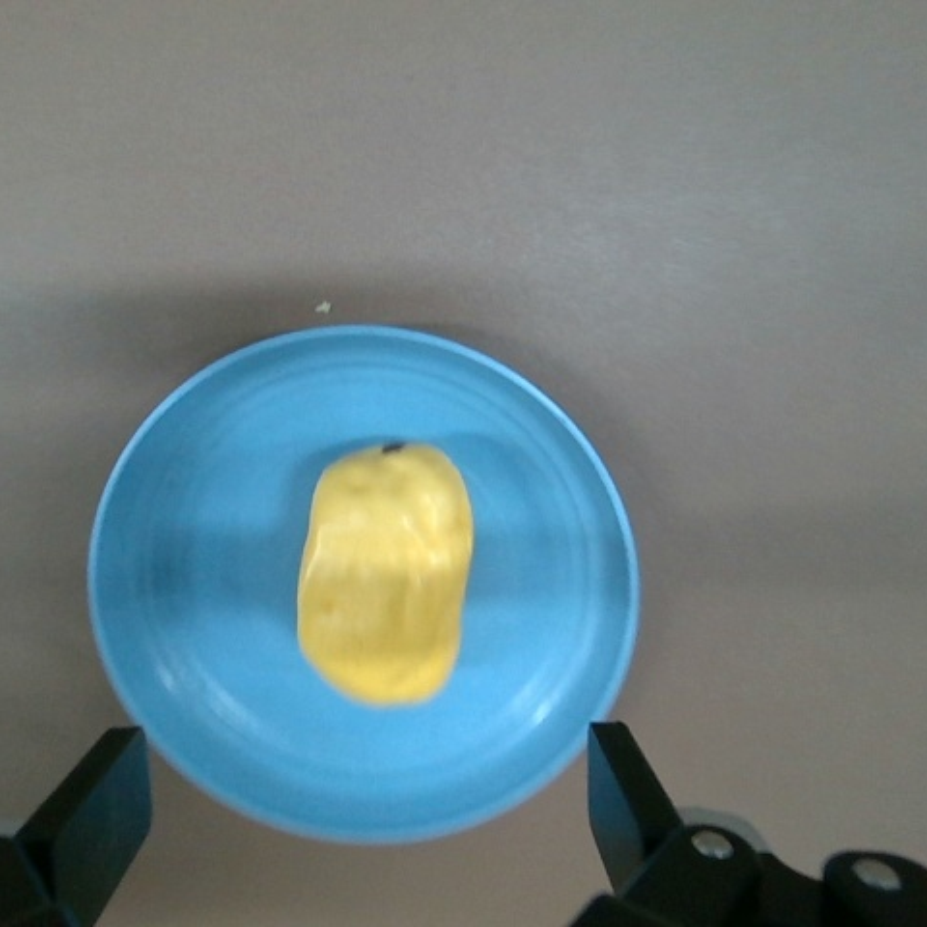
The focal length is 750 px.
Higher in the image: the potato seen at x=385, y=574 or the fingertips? The potato seen at x=385, y=574
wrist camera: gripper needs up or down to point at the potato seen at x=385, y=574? Up
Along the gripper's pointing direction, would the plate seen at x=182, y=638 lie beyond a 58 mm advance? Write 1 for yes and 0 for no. 1
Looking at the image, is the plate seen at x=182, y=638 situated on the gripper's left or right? Left
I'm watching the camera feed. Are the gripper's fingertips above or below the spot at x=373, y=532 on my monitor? Below
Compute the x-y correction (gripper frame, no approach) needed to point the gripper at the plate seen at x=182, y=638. Left: 79 mm, down: 21 mm
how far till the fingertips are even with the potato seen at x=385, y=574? 75 mm
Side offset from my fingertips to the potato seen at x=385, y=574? Right: 1 mm
